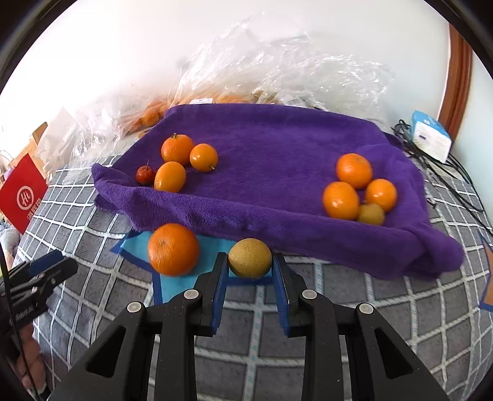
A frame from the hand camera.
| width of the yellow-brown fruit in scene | 0.026 metres |
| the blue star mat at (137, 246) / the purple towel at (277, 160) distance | 0.174 metres |
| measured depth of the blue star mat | 0.152 metres |
